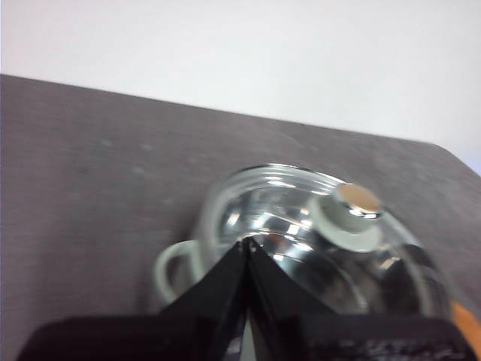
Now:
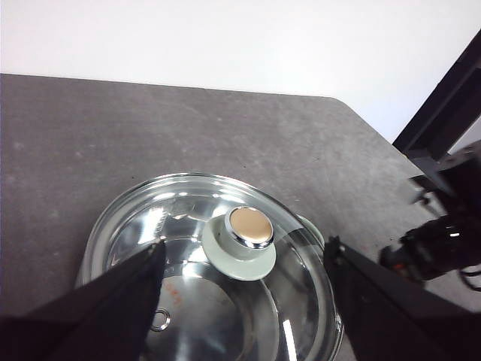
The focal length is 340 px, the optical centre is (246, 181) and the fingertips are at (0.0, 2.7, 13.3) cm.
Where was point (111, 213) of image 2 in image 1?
[228, 184]
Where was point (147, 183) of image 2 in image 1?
[260, 167]
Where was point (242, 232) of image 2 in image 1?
[351, 202]
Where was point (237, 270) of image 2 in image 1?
[343, 240]
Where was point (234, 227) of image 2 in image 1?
[343, 197]
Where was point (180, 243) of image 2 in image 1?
[276, 237]
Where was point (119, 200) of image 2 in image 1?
[235, 174]
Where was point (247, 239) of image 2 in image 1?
[356, 208]
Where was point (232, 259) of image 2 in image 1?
[338, 230]
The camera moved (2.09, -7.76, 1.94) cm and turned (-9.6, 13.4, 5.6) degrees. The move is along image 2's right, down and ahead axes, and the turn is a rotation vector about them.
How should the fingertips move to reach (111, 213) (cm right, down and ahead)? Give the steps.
In image 1: (228, 184)
Lens distortion: small
With the camera's turn undone = (228, 184) rotated by (9.6, -13.4, -5.6) degrees = (142, 131)
Parallax in y = 131 − 213 = -82 px
Pixels from centre = 131 − 181 = -50 px
Depth = (focal length × move down − pixels from centre × move ahead) / parallax = (340 × (-7.76) − (-50) × 1.94) / (-82) = (-2638.4 − (-97)) / (-82) = -2541.4 / (-82) = 31.0 cm
Right of the camera = (x − centre x) × depth / focal length = (111 − 246) × 31.0 / 340 = -12.3 cm
Down from the camera = (y − centre y) × depth / focal length = (213 − 181) × 31.0 / 340 = 2.9 cm
Offset = (right, down, depth) − fingertips = (-12.3, 2.9, 31.0) − (0.0, 2.7, 13.3) = (-12.3, 0.2, 17.7) cm
If I closed now, would that point be between the fingertips? no
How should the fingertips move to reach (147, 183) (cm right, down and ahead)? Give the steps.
In image 1: (260, 167)
Lens distortion: small
With the camera's turn undone = (260, 167) rotated by (9.6, -13.4, -5.6) degrees = (175, 111)
Parallax in y = 111 − 183 = -72 px
Pixels from centre = 111 − 181 = -70 px
Depth = (focal length × move down − pixels from centre × move ahead) / parallax = (340 × (-7.76) − (-70) × 1.94) / (-72) = (-2638.4 − (-135.8)) / (-72) = -2502.6 / (-72) = 34.8 cm
Right of the camera = (x − centre x) × depth / focal length = (147 − 246) × 34.8 / 340 = -10.1 cm
Down from the camera = (y − centre y) × depth / focal length = (183 − 181) × 34.8 / 340 = 0.2 cm
Offset = (right, down, depth) − fingertips = (-10.1, 0.2, 34.8) − (0.0, 2.7, 13.3) = (-10.1, -2.5, 21.5) cm
If I closed now, would that point be between the fingertips? no
